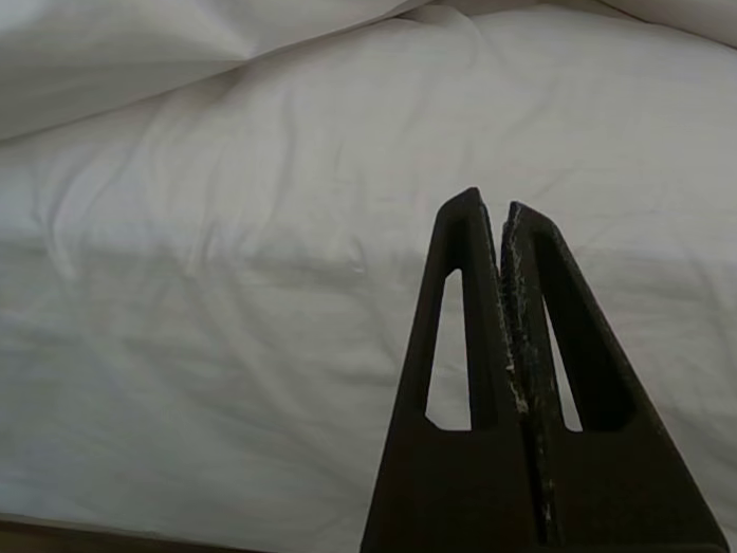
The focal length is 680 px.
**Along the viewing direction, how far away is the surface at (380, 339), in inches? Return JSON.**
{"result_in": 11.8}

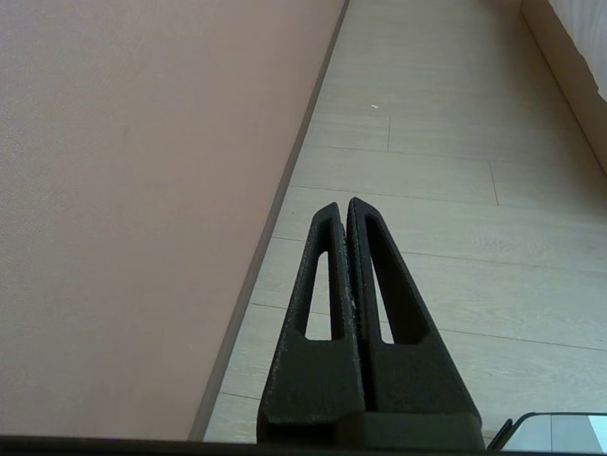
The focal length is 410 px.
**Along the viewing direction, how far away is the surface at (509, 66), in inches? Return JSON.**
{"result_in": 61.9}

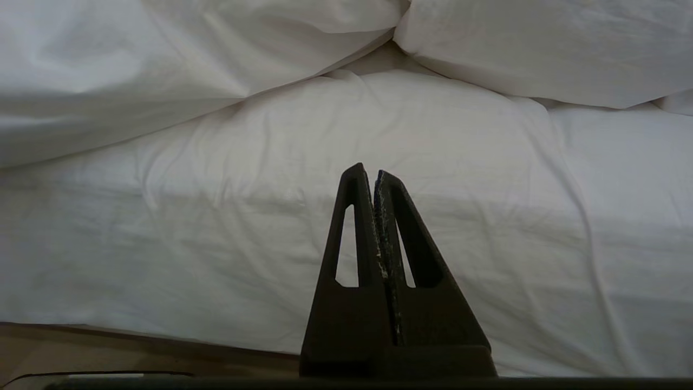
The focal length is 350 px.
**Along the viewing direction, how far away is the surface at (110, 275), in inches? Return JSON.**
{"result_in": 14.7}

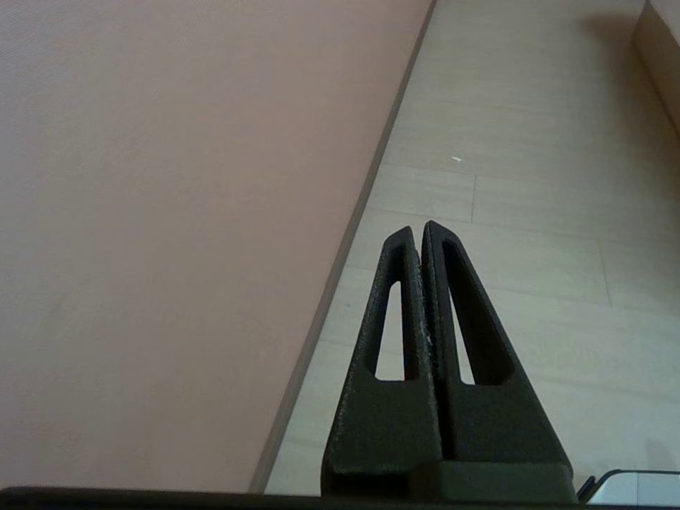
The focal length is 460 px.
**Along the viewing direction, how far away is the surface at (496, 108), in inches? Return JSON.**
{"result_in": 56.4}

